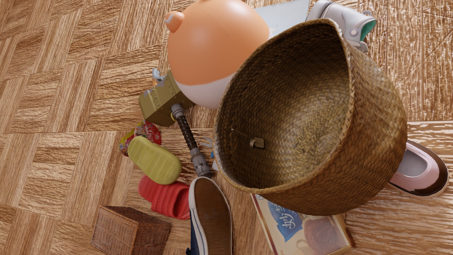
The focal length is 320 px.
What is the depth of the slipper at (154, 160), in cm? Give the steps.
Edge pixels: (130, 142), (177, 178)
Actual size across the line of sight ≈ 16.7 cm
Size in the image = √((177 - 130)² + (178 - 142)²) = 59 px
Distance = focal length · actual size / size in the image = 320 · 16.7 / 59 = 90.6 cm
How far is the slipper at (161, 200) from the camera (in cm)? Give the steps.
Edge pixels: (138, 192), (188, 192)
Actual size across the line of sight ≈ 14.0 cm
Size in the image = 188 - 138 = 50 px
Distance = focal length · actual size / size in the image = 320 · 14.0 / 50 = 89.6 cm
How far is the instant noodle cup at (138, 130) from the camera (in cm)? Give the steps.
Edge pixels: (118, 146), (159, 132)
Actual size across the line of sight ≈ 13.6 cm
Size in the image = √((159 - 118)² + (146 - 132)²) = 43 px
Distance = focal length · actual size / size in the image = 320 · 13.6 / 43 = 101.2 cm
